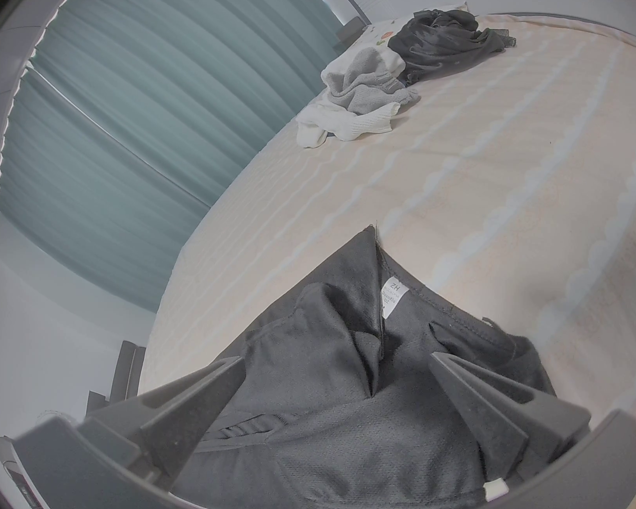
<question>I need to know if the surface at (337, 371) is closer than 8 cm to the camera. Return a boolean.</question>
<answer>false</answer>
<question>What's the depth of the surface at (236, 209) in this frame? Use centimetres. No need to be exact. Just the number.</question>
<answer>69</answer>
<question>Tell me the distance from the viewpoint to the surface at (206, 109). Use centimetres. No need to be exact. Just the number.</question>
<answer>116</answer>
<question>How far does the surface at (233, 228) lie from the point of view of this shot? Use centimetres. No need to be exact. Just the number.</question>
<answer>58</answer>
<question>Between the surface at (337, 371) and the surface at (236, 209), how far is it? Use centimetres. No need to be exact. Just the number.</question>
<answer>67</answer>
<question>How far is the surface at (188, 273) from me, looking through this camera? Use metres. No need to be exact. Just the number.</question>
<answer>0.77</answer>
